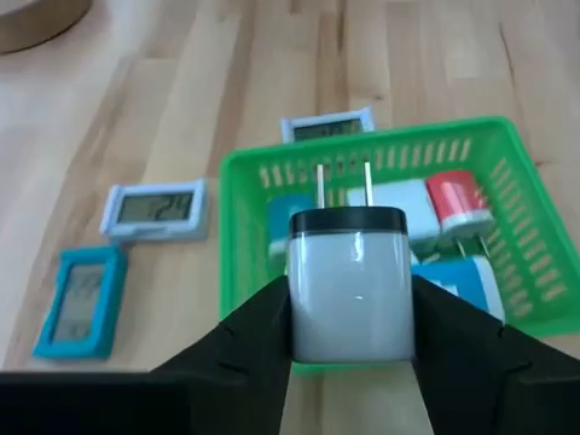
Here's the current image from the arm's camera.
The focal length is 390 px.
Pulling the green tray at (554,280) toward the side edge of the photo it's closest to: right or left? Right
Say someone nudges the green tray at (554,280) straight toward the middle of the picture. Would it slide left or right? Left
